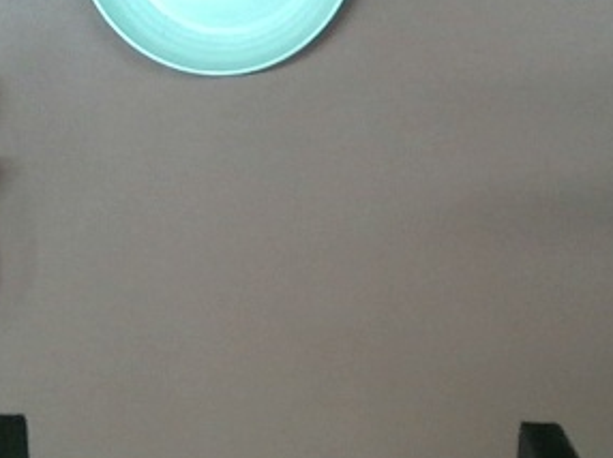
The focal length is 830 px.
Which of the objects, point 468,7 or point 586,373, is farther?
point 586,373

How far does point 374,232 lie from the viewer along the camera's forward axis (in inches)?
25.08

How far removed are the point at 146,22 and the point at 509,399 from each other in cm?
40.3

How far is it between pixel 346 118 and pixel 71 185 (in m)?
0.21

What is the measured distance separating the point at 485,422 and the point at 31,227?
0.39 m

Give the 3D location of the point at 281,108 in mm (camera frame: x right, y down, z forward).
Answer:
(-18, -90, 615)

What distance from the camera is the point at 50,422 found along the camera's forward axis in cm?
69.0

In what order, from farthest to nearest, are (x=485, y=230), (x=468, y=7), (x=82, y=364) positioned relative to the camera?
(x=82, y=364) → (x=485, y=230) → (x=468, y=7)

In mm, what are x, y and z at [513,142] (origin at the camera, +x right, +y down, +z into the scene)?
(155, -65, 615)

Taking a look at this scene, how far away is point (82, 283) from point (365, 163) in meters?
0.24

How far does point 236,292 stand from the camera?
65.4 cm

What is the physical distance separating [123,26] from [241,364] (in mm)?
276

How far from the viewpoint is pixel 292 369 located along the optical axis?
0.67 metres

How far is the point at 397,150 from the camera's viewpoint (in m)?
0.62

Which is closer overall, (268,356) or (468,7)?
(468,7)

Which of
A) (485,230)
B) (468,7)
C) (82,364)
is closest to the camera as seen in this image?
(468,7)

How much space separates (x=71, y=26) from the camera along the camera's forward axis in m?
0.61

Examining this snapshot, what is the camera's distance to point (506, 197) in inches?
24.65

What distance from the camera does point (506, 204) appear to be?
2.059 ft

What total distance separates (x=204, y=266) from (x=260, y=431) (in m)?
0.14

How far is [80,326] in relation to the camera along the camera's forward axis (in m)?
0.67

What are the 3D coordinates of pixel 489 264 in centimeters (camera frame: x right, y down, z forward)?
(14.1, 2.7, 64.0)

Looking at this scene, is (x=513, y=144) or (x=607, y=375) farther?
(x=607, y=375)
